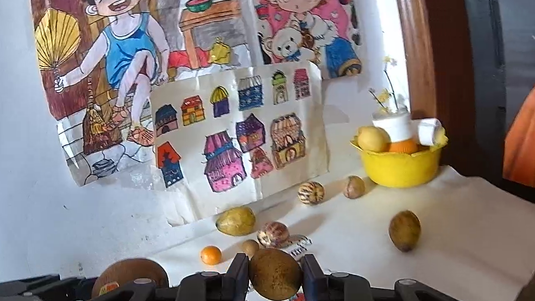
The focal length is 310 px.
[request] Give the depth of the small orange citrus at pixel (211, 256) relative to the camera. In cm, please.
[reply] 49.7
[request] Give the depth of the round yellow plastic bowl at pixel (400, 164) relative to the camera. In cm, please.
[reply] 56.4
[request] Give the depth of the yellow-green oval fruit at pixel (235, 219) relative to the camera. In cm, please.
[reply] 55.3
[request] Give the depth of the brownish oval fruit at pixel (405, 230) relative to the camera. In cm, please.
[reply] 43.3
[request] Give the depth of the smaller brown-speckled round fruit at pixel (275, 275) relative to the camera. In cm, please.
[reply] 13.1
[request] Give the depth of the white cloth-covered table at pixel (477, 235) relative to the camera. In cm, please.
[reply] 43.0
